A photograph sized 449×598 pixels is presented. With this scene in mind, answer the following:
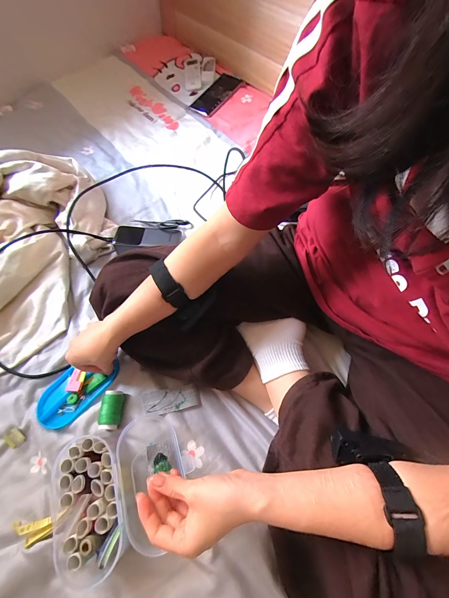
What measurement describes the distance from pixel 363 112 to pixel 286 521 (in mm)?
316

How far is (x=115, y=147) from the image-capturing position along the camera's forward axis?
2.327ft

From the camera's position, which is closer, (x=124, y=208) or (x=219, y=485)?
(x=219, y=485)

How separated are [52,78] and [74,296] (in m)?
0.696

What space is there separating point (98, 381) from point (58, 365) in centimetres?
8.2

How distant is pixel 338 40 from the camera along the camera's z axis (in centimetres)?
15.8

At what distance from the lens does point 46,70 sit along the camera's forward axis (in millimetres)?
702

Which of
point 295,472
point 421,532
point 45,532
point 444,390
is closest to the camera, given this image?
point 421,532

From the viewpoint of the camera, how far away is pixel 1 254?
451 mm

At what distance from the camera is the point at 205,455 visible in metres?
0.369

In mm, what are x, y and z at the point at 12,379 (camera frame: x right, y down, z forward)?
(-361, 136, 444)

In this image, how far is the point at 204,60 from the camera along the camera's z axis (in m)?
0.776

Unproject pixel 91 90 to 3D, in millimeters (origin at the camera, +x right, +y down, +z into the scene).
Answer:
(-395, -618, 774)

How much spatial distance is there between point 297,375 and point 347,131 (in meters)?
0.295

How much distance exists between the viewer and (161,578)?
0.319 m

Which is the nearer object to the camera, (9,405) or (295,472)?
(295,472)

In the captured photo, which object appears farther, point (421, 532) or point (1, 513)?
point (1, 513)

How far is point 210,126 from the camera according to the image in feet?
2.296

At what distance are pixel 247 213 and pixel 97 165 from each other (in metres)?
0.605

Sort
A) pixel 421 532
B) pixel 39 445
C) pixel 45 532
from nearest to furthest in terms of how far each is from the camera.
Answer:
pixel 421 532 < pixel 45 532 < pixel 39 445

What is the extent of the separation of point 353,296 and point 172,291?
9.10 inches

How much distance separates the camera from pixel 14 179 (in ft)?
1.648

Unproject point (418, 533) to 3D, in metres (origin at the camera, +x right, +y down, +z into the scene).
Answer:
(0.156, 0.189, 0.210)
